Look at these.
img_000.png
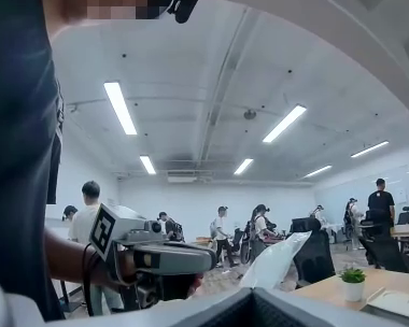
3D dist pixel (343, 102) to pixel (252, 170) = 3.72m
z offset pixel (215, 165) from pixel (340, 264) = 3.58m
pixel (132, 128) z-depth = 2.85m
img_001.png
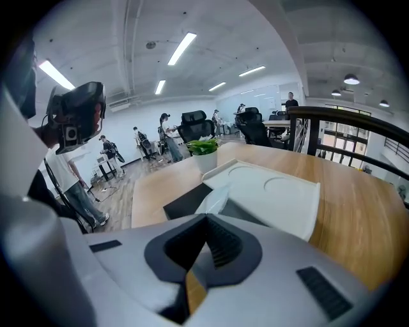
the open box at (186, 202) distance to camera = 0.22m
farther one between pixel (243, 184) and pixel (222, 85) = pixel (222, 85)
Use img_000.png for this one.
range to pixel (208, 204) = 5.42m
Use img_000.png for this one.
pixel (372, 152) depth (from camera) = 3.67m
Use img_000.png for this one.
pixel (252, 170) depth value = 5.87m
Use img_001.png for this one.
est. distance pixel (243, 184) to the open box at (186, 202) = 0.14m
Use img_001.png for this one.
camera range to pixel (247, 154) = 0.54m
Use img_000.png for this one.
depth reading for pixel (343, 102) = 2.93m
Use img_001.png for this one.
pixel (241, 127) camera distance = 1.25m
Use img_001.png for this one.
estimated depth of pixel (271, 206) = 0.14m
